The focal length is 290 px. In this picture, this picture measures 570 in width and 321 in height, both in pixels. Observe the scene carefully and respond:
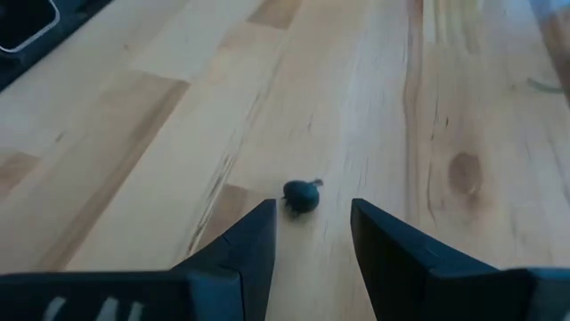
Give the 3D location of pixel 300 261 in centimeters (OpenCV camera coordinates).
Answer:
(0.4, 3.9, 11.4)

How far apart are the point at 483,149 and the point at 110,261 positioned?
0.592 ft

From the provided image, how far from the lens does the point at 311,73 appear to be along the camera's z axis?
0.18m

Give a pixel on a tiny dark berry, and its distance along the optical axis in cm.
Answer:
[301,196], 12.0 cm

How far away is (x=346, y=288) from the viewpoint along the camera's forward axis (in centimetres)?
10.9

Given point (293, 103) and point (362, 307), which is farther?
point (293, 103)

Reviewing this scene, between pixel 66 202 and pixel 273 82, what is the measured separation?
4.67 inches

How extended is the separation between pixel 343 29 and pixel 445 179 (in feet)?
0.42

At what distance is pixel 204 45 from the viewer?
188mm

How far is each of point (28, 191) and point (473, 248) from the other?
193 mm

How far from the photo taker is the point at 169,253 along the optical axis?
0.11 meters

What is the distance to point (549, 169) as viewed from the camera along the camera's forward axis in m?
0.14

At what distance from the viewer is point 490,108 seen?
0.553ft

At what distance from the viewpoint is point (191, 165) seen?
0.448ft

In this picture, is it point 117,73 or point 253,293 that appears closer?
point 253,293

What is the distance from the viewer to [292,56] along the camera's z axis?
187 mm

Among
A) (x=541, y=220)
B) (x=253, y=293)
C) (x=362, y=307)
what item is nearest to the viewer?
(x=253, y=293)

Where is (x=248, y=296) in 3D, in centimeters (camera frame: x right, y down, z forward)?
(-0.9, 3.0, 6.4)
